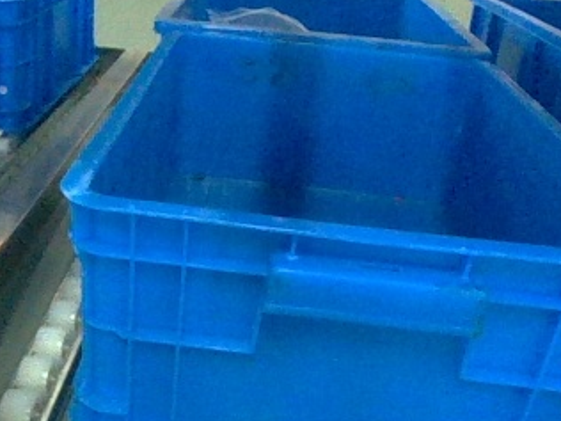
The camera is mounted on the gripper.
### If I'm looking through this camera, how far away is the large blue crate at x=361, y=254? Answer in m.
Estimated at 0.348 meters.

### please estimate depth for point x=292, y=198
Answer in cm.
I'd say 77.3 centimeters.

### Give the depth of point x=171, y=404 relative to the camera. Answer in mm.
Around 392 millimeters.

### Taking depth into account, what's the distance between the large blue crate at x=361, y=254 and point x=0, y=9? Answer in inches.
approx 23.9 inches

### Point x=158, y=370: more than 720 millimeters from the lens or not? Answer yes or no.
No.

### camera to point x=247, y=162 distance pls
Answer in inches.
The depth is 30.8 inches.

